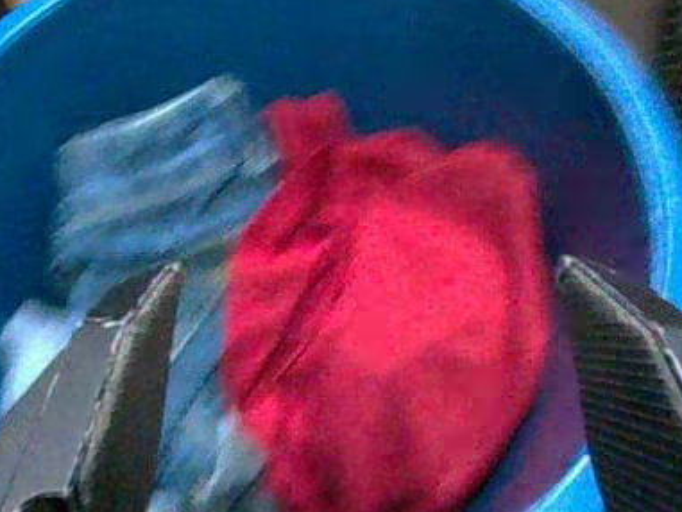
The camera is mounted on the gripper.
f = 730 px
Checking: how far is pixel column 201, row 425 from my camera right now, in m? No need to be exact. Roughly 0.37 metres.
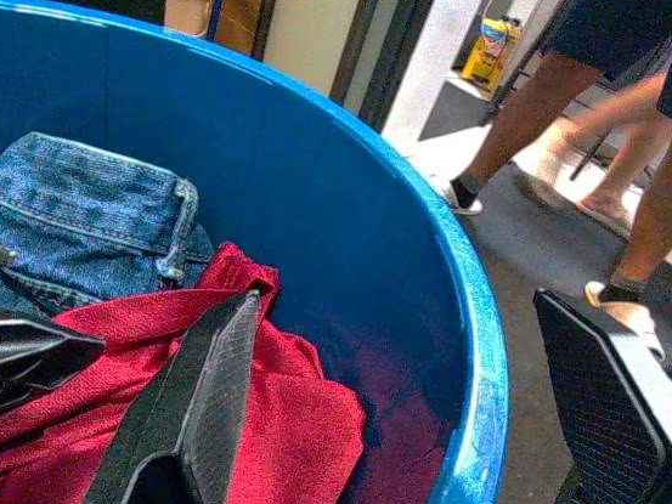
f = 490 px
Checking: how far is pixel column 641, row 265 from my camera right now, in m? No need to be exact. Roughly 1.07 metres.
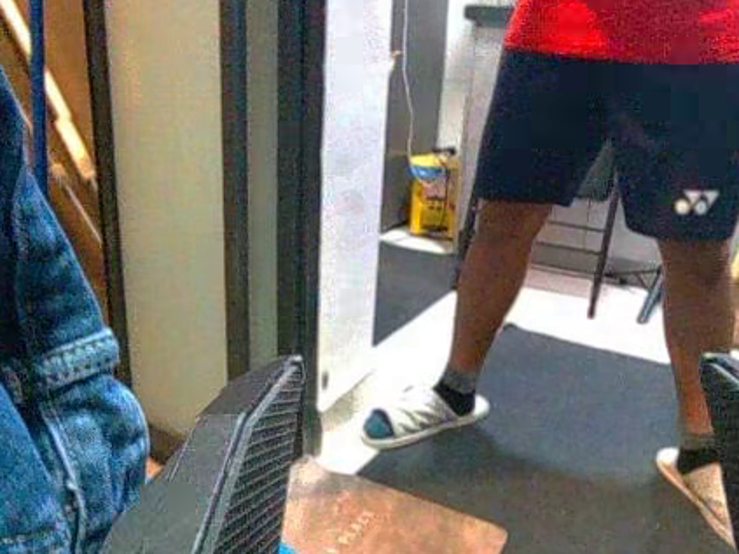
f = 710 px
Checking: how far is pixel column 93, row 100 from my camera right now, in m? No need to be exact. Roughly 1.08 metres.
